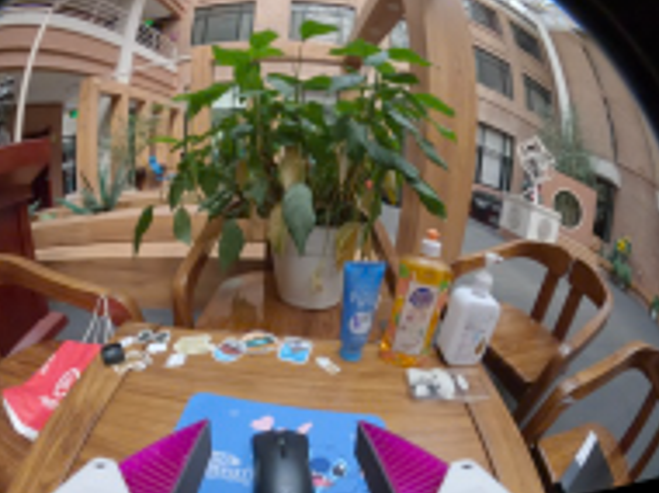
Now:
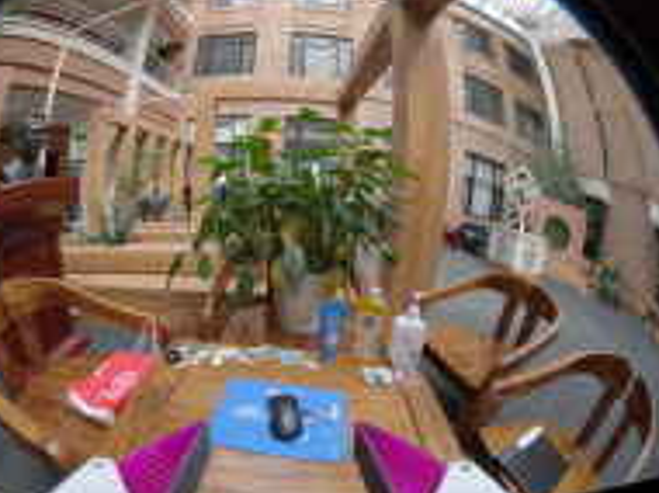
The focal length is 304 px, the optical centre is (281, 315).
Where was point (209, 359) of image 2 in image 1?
[166, 357]
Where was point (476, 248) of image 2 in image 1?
[487, 217]
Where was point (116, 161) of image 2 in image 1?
[109, 131]
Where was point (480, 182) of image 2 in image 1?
[489, 151]
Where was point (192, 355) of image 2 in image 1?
[141, 351]
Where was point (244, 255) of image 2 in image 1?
[232, 207]
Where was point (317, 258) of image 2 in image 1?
[329, 208]
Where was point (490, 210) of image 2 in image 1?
[500, 180]
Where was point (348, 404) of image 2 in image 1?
hidden
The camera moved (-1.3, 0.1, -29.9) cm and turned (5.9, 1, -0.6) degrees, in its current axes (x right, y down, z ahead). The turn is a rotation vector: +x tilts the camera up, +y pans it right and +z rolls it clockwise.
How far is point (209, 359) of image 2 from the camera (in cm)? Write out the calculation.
In image 1: (166, 357)
Lens distortion: too large to triangulate
Depth ≈ 74.7 cm
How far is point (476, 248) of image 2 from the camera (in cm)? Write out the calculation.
In image 1: (487, 217)
Lens distortion: too large to triangulate
Depth ≈ 621.5 cm
